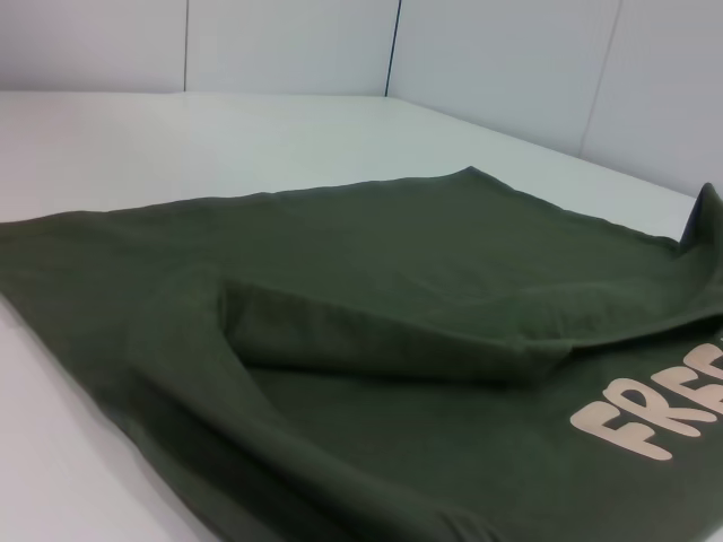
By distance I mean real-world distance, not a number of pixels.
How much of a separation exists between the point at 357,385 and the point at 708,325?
0.257 meters

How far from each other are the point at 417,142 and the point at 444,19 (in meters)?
0.328

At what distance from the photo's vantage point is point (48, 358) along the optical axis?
1.059 ft

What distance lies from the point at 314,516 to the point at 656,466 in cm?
16.3

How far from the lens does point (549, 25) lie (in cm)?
98.3

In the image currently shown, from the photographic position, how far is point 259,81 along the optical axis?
1050 millimetres

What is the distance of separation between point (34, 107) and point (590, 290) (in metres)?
0.632

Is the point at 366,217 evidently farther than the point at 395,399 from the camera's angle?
Yes

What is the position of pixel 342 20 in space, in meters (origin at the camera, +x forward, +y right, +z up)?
(1.112, -0.018, 0.410)

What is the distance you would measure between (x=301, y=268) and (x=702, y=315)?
0.261 m

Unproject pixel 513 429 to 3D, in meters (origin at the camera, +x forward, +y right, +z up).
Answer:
(0.318, 0.073, -0.071)

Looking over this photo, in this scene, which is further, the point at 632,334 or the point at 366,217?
the point at 366,217

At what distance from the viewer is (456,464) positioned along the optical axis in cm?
28.6

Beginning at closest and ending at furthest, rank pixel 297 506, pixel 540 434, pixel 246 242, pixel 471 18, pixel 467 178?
1. pixel 297 506
2. pixel 540 434
3. pixel 246 242
4. pixel 467 178
5. pixel 471 18

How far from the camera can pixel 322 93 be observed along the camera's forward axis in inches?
44.67

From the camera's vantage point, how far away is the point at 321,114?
97.6 centimetres

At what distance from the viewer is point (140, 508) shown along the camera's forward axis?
9.61 inches

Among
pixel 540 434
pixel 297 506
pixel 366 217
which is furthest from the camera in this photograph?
pixel 366 217

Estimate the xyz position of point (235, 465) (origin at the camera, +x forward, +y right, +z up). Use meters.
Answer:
(0.262, -0.045, -0.072)

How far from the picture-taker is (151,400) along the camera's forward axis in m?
0.296

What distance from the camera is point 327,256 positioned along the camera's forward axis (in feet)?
1.603

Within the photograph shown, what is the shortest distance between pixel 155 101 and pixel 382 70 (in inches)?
18.03

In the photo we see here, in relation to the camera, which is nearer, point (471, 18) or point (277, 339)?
point (277, 339)
